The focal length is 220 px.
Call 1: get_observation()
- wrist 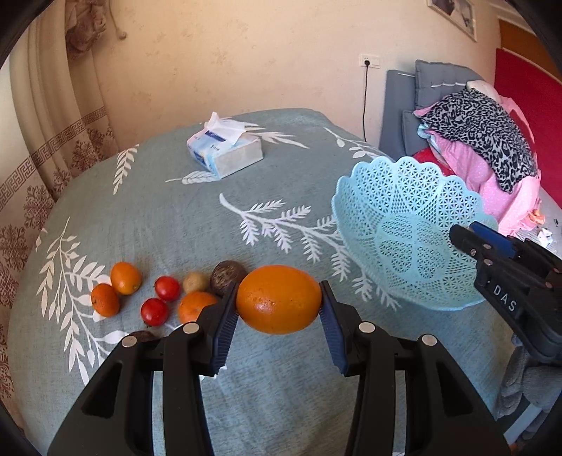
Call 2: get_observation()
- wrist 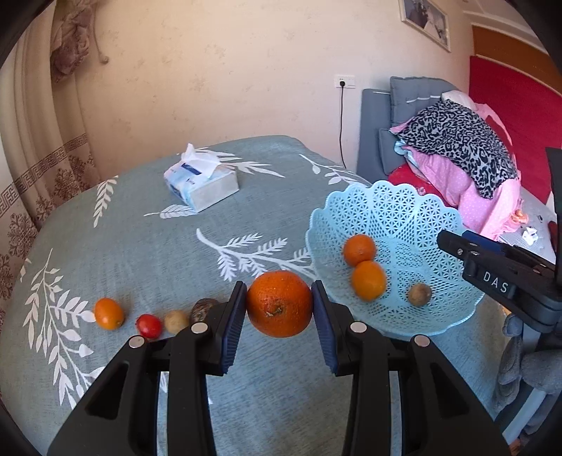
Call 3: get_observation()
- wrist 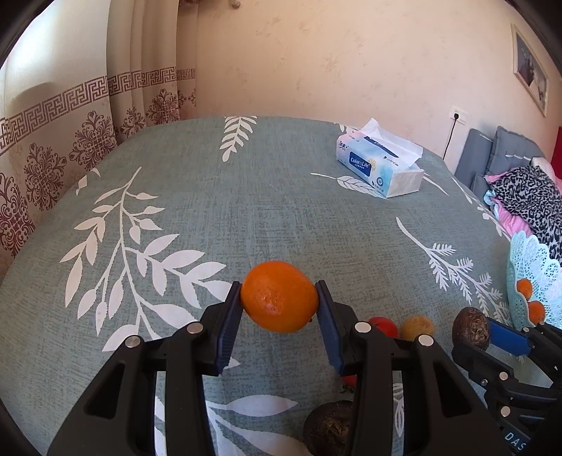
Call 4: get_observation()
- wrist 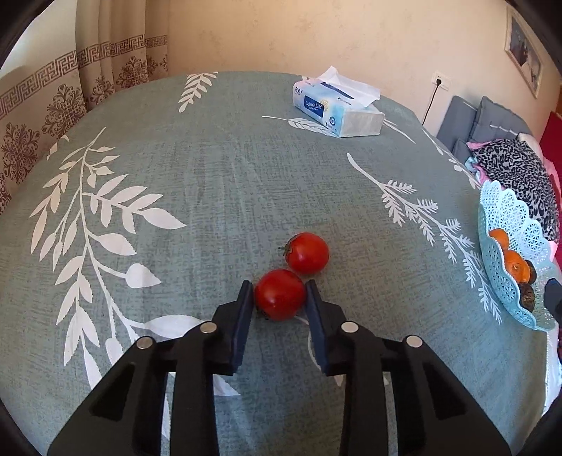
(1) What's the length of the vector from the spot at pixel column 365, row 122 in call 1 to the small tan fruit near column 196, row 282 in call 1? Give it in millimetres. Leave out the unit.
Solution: 1532
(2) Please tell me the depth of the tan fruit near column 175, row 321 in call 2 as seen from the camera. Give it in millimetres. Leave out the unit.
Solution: 177
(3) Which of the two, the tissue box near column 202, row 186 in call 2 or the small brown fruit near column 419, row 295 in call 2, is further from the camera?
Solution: tissue box
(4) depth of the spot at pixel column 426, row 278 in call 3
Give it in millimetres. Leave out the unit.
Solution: 176
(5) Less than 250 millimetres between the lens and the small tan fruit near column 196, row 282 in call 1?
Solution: yes
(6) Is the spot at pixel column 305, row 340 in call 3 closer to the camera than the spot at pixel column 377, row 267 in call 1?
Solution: yes
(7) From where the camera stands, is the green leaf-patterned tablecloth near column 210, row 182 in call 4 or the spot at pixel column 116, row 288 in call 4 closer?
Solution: spot at pixel column 116, row 288 in call 4
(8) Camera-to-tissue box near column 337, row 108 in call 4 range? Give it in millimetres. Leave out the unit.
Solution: 239
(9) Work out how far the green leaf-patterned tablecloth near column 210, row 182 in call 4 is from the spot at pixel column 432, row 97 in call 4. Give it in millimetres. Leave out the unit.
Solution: 1512
